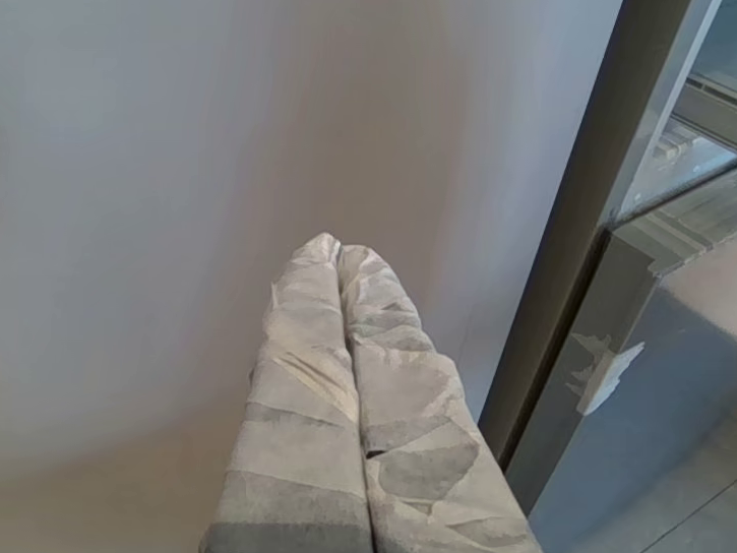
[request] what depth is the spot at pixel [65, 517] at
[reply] about 44.0 centimeters
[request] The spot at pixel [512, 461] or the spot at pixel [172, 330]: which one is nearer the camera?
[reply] the spot at pixel [172, 330]
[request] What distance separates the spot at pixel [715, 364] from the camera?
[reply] about 92.9 centimeters
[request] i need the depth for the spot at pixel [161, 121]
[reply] about 30.1 centimeters
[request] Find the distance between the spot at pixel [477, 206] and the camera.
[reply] about 51.8 centimeters
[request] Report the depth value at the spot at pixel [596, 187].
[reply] about 60.0 centimeters
